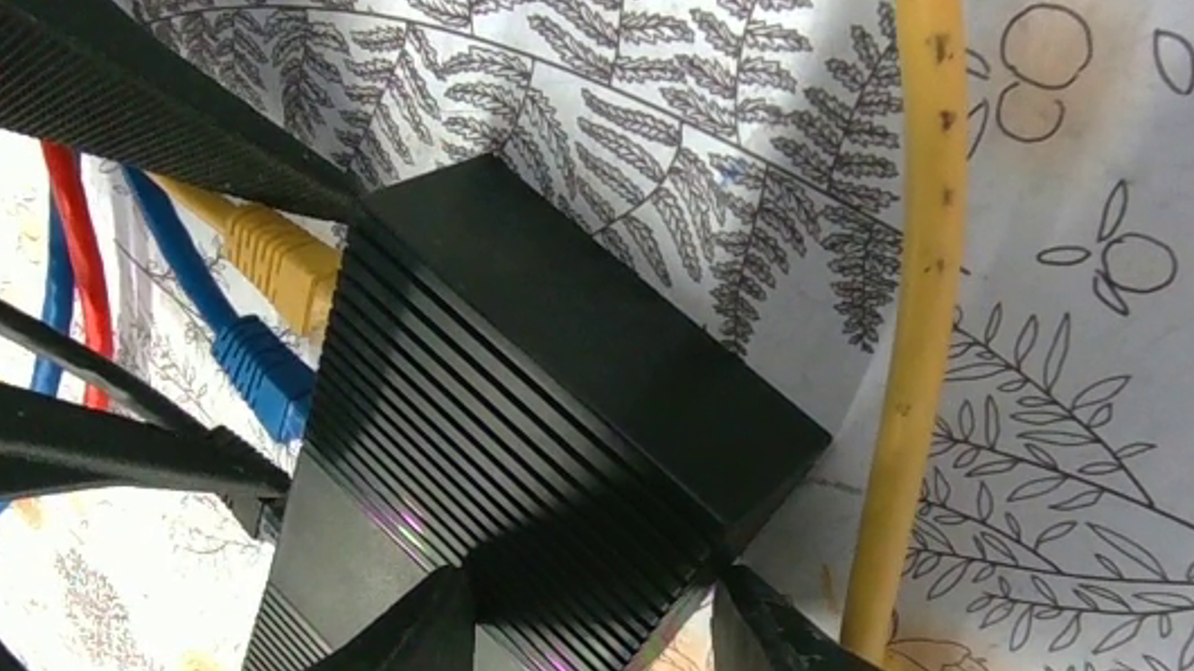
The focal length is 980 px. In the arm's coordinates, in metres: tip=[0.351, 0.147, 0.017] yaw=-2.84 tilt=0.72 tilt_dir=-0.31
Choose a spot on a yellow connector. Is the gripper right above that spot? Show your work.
Yellow connector: at (282, 257)
Going straight down, the gripper lands at: (594, 585)
Error right in the image ≈ -0.061 m
Error up in the image ≈ 0.042 m
Image right, in the arm's axes = (cos(yaw), sin(yaw)) = (cos(-2.84), sin(-2.84)) = (-0.955, -0.297)
Image up, in the arm's axes = (-sin(yaw), cos(yaw)) = (0.297, -0.955)
Move = error right × image right + error up × image up = -0.061 × (-0.955, -0.297) + 0.042 × (0.297, -0.955) = (0.071, -0.022) m
New position = tip + move = (0.351, 0.147) + (0.071, -0.022) = (0.422, 0.125) m
Length of the move = √(0.071² + (-0.022)²) = 0.074 m
Lined up (within 0.02 m)? 0.074 ≥ 0.02, so no
